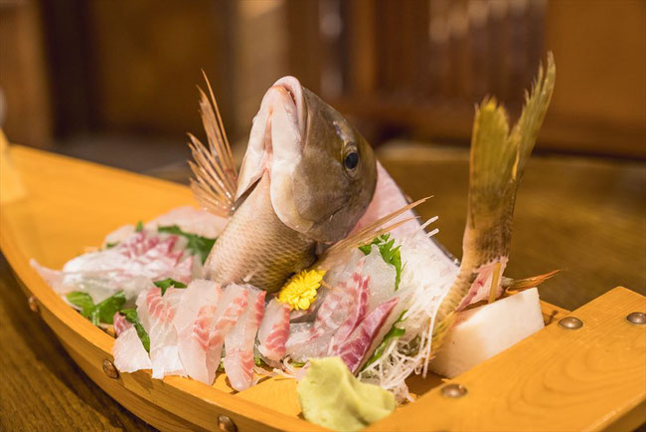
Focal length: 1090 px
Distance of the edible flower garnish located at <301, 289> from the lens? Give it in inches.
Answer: 24.4 in
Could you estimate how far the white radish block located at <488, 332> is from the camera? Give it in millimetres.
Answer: 574 mm
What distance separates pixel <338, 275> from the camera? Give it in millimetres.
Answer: 618 mm
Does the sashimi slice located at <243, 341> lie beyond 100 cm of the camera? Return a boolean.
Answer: false
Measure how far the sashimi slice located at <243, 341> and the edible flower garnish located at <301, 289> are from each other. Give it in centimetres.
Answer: 4.7 cm
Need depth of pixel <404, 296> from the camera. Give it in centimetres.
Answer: 57.9 cm
